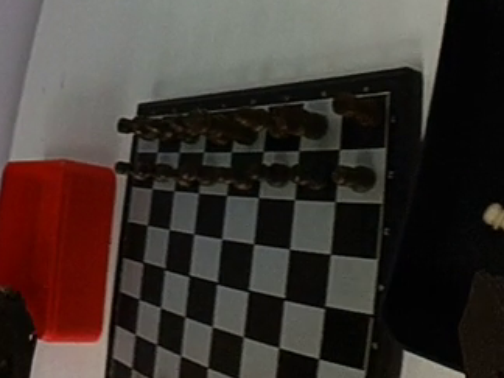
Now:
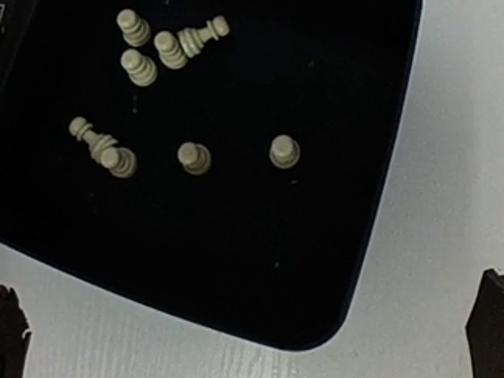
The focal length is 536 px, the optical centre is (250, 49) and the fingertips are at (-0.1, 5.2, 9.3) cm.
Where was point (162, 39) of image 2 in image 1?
out of view
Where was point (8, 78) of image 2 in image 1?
[416, 183]
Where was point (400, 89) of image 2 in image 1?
out of view
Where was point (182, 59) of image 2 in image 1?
out of view
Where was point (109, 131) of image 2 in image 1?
out of view
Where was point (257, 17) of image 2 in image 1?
out of view
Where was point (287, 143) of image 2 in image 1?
out of view
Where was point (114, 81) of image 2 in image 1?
out of view
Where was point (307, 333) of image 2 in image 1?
out of view
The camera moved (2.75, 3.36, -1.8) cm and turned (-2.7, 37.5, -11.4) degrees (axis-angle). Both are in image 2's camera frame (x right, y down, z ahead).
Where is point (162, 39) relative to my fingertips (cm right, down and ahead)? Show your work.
In image 1: out of view, so can't triangulate
Depth ≈ 27.8 cm
Right of the camera = (x - centre x) * depth / focal length = (162 - 250) * 27.8 / 536 = -4.6 cm
Down from the camera = (y - centre y) * depth / focal length = (39 - 49) * 27.8 / 536 = -0.5 cm
Offset = (right, down, depth) - fingertips = (-4.6, -0.5, 27.8) - (-0.1, 5.2, 9.3) = (-4.5, -5.7, 18.5) cm
Is that point where the fingertips would close? no
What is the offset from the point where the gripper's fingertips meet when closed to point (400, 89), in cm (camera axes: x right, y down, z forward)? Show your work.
In image 1: out of view, so can't triangulate
Depth ≈ 22.3 cm
Right of the camera ≈ 6.4 cm
Down from the camera ≈ 1.7 cm
Offset = (right, down, depth) - fingertips = (6.4, 1.7, 22.3) - (-0.1, 5.2, 9.3) = (6.5, -3.5, 13.0) cm
Is that point where the fingertips would close? no
